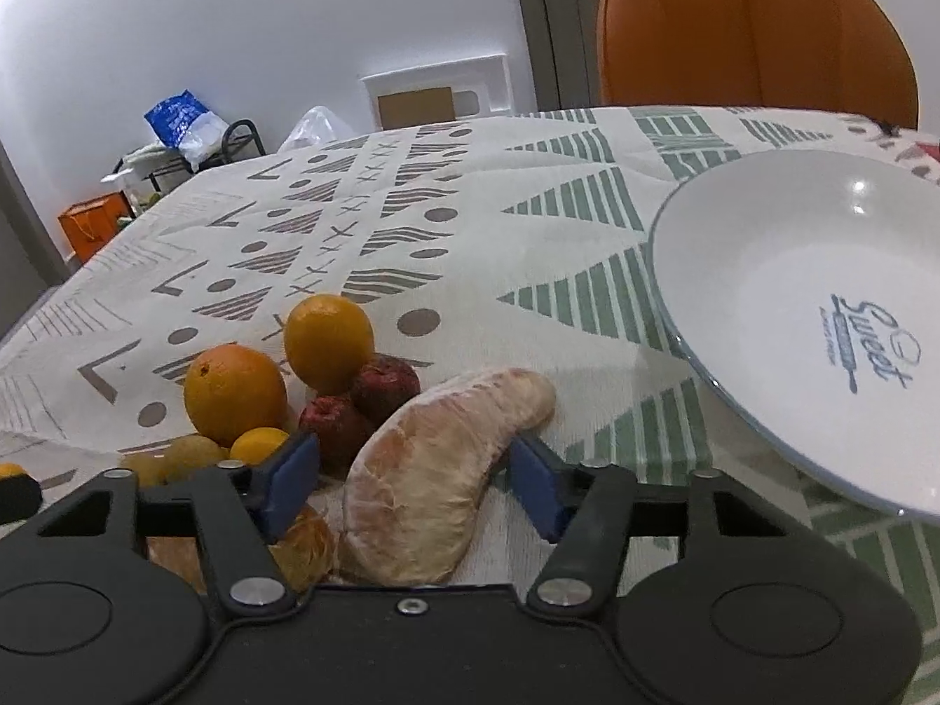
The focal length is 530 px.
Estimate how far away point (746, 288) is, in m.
0.185
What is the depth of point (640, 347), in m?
0.184
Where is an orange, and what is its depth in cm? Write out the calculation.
Position in the image: (329, 335)
Endpoints: (299, 377), (354, 303)
Span in the image = √((354 − 299)² + (377 − 303)²) = 92 px
Physical span ≈ 3.7 cm
Depth = focal length × physical span / span in the image = 530 × 3.7 / 92 = 21.3 cm
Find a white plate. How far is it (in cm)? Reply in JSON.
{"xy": [804, 275], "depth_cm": 18.3}
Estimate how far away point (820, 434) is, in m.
0.129
